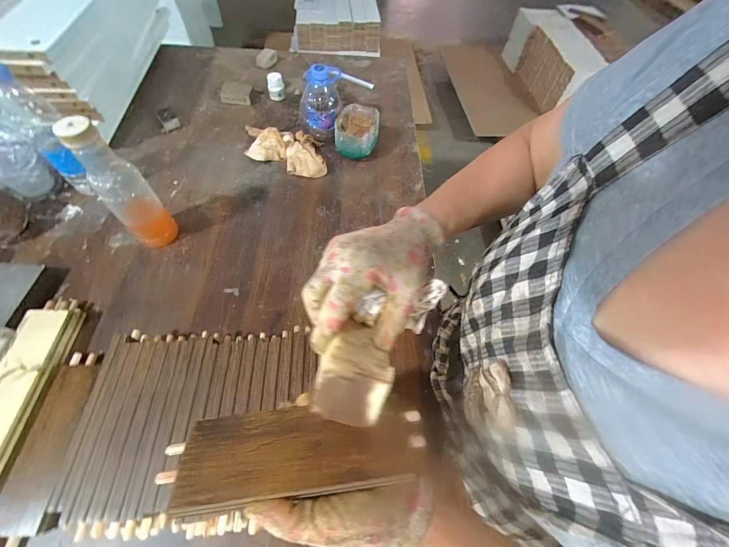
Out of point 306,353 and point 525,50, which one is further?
point 525,50

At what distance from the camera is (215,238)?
52.9 centimetres

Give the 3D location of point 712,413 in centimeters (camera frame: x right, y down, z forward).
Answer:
(14.4, 5.8, 12.8)

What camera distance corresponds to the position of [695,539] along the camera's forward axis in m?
0.131

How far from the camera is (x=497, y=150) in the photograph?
0.341 metres

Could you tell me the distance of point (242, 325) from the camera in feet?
1.498

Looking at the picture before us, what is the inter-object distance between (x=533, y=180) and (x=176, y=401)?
1.487ft

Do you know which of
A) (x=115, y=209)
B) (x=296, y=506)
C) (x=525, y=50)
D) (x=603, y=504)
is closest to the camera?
(x=603, y=504)

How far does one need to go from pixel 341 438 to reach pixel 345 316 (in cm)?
10.0

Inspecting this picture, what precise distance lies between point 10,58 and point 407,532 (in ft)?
2.624

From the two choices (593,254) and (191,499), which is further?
(191,499)

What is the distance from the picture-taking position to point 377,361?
0.739ft

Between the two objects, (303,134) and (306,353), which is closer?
(306,353)

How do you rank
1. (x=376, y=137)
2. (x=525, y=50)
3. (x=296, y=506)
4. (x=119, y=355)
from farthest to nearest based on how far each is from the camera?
(x=525, y=50) → (x=376, y=137) → (x=119, y=355) → (x=296, y=506)

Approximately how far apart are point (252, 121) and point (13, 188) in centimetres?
43.3

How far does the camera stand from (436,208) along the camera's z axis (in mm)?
300

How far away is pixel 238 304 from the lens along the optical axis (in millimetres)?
472

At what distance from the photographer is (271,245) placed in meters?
0.532

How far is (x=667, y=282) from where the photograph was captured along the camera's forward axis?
15.0cm

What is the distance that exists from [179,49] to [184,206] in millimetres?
546

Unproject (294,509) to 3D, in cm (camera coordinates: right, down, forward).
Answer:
(-4.8, 16.4, 21.4)

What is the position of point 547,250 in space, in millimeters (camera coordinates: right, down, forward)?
(126, -16, 213)

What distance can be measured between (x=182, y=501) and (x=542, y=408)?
24.9cm
